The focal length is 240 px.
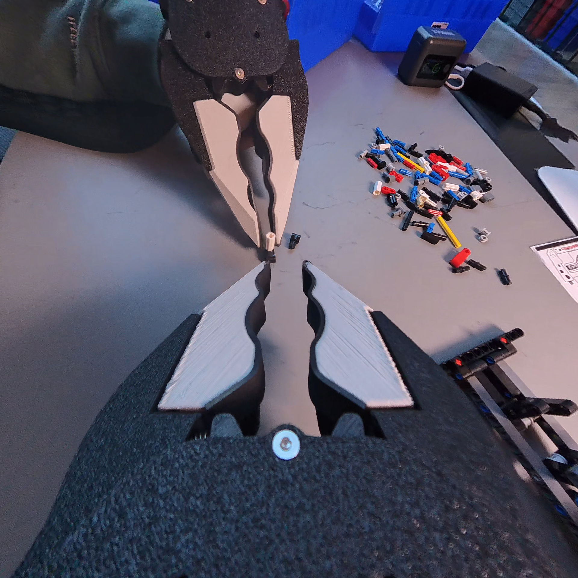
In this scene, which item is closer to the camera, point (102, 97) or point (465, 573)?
point (465, 573)

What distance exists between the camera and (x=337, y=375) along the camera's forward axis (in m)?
0.07

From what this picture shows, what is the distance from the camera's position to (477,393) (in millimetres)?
167

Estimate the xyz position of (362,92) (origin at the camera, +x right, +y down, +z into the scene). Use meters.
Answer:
(0.112, -0.299, 0.369)

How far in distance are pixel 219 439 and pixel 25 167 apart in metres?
0.30

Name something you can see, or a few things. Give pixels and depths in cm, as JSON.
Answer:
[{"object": "instruction sheet", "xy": [560, 265], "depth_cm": 25.2}, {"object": "black pin", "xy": [293, 241], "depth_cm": 21.3}, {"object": "white connector", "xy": [270, 241], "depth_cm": 18.9}]

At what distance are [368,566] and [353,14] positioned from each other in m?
0.62

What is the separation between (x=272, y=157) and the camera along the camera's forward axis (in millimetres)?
176

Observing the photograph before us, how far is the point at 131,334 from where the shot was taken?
0.533 ft

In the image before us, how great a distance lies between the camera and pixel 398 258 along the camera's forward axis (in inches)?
8.96

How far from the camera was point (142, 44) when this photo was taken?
21.1 cm

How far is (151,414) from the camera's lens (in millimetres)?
61

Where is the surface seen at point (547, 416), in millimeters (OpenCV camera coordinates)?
(174, 86, 163)

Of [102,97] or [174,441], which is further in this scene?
[102,97]

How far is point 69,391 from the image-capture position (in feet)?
0.47

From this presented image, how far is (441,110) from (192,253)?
443 mm

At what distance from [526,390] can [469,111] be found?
1.445 feet

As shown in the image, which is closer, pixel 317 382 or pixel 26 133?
pixel 317 382
